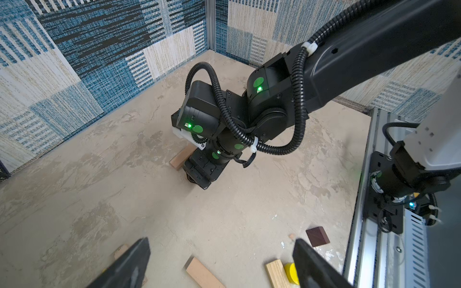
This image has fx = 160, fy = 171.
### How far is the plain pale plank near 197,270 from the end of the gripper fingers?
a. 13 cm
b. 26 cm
b

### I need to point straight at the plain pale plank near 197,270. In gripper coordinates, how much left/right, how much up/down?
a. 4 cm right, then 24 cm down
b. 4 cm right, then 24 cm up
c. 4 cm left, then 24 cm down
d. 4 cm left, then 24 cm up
c

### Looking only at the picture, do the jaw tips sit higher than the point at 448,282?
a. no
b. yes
b

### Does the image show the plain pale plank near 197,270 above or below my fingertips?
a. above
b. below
b

